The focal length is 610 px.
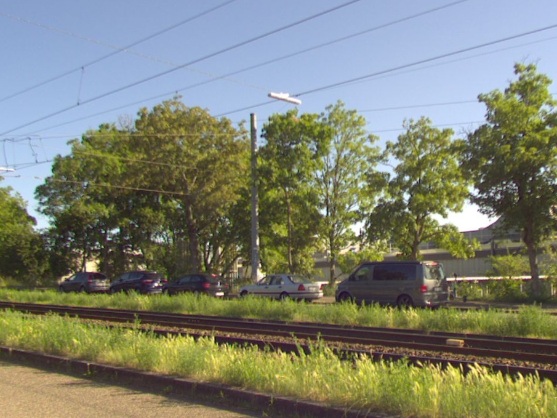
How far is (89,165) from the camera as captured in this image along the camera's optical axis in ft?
160

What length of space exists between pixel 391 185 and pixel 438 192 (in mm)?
3261

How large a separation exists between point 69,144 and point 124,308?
27443 millimetres

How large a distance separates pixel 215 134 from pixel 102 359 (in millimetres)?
30859

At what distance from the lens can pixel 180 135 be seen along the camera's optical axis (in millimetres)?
39504

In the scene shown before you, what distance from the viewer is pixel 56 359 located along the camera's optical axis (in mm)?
9314

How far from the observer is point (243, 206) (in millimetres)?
44227

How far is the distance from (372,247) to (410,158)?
5558 mm

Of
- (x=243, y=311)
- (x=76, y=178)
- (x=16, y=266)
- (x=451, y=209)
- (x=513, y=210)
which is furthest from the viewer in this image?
(x=16, y=266)

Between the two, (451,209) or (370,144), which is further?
(370,144)

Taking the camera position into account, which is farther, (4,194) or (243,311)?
(4,194)

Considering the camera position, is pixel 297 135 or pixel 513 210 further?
pixel 297 135

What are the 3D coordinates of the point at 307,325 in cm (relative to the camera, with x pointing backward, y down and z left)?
(-1611, 300, -78)

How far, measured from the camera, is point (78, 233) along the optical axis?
58529 millimetres

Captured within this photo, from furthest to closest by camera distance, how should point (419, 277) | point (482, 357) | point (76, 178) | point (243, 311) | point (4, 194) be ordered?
point (4, 194), point (76, 178), point (419, 277), point (243, 311), point (482, 357)

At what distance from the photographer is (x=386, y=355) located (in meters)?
9.71

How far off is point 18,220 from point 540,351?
6783cm

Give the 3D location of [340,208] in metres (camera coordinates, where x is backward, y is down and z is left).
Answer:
(-41.45, -0.03, -4.27)

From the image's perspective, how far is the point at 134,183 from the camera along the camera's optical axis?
144 feet

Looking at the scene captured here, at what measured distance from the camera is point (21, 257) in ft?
212

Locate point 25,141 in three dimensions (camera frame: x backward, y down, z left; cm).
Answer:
(-2698, -272, 1059)

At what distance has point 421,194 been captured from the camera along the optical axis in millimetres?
33757

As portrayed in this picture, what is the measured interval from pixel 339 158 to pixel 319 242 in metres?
8.69
